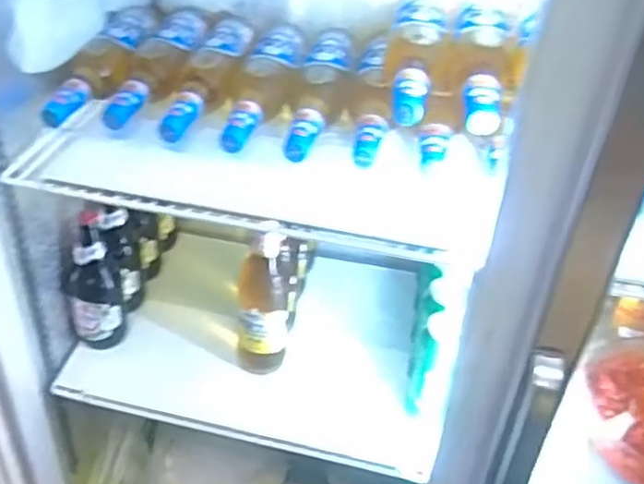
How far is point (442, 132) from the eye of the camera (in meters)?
0.765

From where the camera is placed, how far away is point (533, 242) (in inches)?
21.69

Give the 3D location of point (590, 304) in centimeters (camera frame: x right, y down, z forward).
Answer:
(20.2, 4.6, 53.8)

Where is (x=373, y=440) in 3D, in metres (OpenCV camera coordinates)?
(0.066, 0.261, 0.923)

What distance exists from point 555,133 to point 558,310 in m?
0.144

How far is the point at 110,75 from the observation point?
0.826 metres

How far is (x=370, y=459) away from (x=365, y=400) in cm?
8.6

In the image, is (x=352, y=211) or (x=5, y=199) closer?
(x=5, y=199)

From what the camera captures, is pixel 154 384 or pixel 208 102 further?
pixel 154 384

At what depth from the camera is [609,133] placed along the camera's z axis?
45.3 centimetres

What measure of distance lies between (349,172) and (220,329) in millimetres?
364

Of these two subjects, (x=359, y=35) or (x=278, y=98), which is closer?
(x=278, y=98)

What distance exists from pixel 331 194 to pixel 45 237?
1.236 feet

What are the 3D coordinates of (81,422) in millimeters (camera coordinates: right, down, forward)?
(-415, 311, 1156)

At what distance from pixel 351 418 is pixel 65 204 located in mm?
490

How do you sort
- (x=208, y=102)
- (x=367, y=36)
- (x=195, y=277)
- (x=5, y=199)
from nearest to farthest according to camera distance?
(x=5, y=199), (x=208, y=102), (x=367, y=36), (x=195, y=277)

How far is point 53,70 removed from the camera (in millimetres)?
798

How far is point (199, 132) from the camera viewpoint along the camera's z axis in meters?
0.813

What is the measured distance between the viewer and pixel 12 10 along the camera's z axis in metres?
0.698

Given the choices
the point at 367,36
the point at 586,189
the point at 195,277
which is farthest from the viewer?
the point at 195,277

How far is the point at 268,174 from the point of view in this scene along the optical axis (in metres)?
0.838

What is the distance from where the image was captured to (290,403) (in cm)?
96.4

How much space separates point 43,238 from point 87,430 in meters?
0.441
